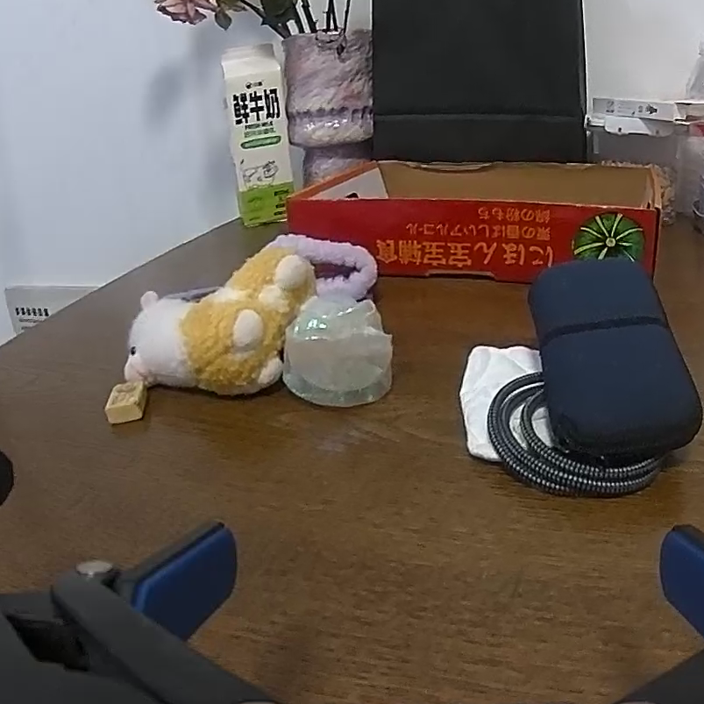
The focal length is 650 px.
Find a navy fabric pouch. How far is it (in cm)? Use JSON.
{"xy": [622, 394], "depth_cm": 29.3}
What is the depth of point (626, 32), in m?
0.728
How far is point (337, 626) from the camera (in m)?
0.223
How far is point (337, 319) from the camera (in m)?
0.342
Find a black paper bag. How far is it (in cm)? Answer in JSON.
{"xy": [480, 38], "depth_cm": 68.0}
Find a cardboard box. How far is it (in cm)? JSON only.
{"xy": [500, 219], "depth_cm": 52.1}
